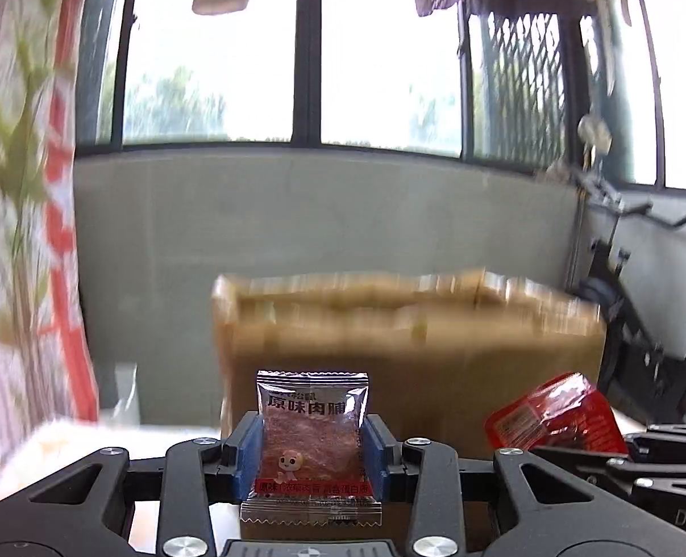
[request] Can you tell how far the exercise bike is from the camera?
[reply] 123 cm
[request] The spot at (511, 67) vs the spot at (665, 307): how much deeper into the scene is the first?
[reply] 55 cm
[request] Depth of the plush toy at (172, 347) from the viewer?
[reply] I don't see any plush toy in this image.
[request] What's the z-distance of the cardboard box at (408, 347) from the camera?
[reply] 26 cm
